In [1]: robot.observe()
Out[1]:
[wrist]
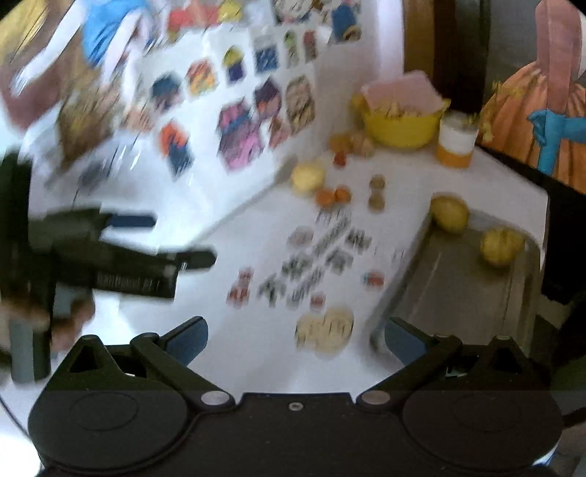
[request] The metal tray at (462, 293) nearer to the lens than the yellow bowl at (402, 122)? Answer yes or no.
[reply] yes
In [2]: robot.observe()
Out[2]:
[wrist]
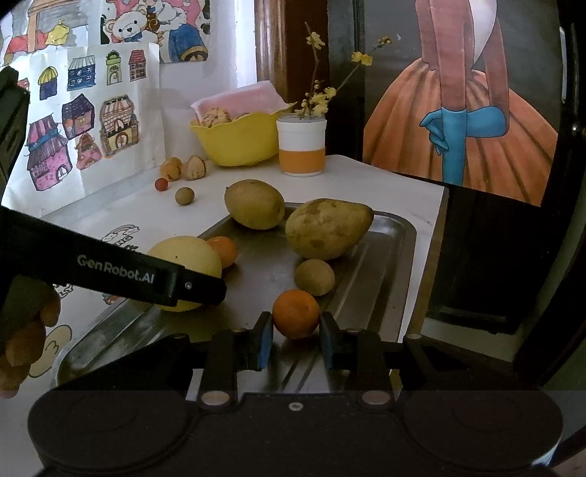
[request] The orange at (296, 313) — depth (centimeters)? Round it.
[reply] 14 cm or so.
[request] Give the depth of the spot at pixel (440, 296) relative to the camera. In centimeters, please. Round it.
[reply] Depth: 89 cm.
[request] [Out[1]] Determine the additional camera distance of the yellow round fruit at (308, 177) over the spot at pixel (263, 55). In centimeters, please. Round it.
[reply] Around 11 cm deeper.
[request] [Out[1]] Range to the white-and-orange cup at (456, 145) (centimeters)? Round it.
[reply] Close to 44 cm.
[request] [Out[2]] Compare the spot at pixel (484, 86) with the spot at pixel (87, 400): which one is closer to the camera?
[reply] It's the spot at pixel (87, 400).
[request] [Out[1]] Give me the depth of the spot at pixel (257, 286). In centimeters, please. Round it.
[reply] 37 cm.
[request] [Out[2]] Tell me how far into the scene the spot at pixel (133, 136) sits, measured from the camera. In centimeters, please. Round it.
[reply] It's roughly 39 cm from the lens.
